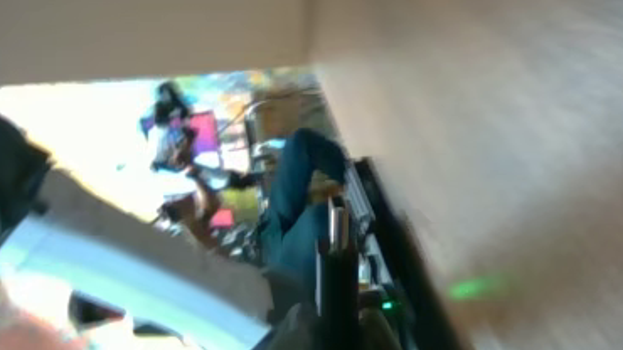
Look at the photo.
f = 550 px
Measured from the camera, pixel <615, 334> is 9.3 inches away.
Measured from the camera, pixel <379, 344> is 3.1 inches away.
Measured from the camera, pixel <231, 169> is 90.0 inches away.
